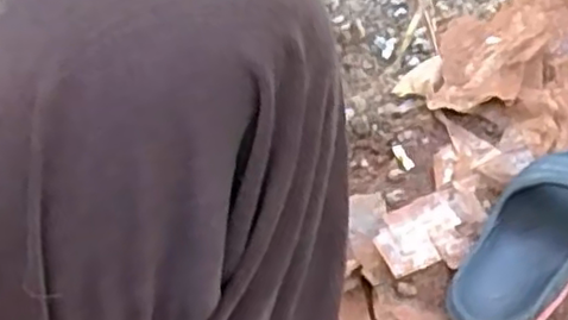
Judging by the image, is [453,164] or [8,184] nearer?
[8,184]

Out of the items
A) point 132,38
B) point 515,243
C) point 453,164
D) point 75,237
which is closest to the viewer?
point 132,38

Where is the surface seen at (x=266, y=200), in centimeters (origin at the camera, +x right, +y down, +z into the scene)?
(-0.6, 1.6, 32.2)

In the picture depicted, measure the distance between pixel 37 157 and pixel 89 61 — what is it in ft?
0.132

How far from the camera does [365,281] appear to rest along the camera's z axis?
2.495ft

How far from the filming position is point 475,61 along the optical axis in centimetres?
91.2

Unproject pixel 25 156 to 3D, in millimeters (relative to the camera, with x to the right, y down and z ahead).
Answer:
(-89, -2, 288)

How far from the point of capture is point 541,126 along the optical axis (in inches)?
34.15

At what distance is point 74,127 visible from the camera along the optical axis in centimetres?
28.0

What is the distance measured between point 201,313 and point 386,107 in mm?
616

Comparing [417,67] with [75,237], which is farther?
[417,67]

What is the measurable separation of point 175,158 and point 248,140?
2.7 centimetres

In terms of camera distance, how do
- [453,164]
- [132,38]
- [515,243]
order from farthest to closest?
[453,164] → [515,243] → [132,38]

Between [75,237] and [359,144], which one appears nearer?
[75,237]

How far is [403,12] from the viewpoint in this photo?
101.0 centimetres

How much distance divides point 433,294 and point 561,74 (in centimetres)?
35.9

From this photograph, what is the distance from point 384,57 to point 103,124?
73.7cm

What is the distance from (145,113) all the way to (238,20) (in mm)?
46

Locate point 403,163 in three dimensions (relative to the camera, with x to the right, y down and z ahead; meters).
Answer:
(0.137, 0.005, 0.865)

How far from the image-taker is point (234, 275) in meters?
0.339

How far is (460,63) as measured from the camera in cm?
91.4

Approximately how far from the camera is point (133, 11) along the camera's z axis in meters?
0.269

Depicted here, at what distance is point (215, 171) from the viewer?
29.4 centimetres
